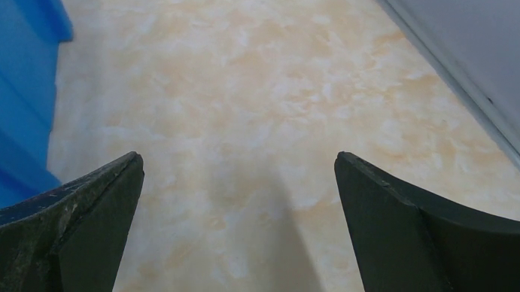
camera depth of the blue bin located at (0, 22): 7 in
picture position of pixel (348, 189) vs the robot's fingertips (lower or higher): lower
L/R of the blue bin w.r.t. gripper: left
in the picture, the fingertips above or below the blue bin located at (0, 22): below
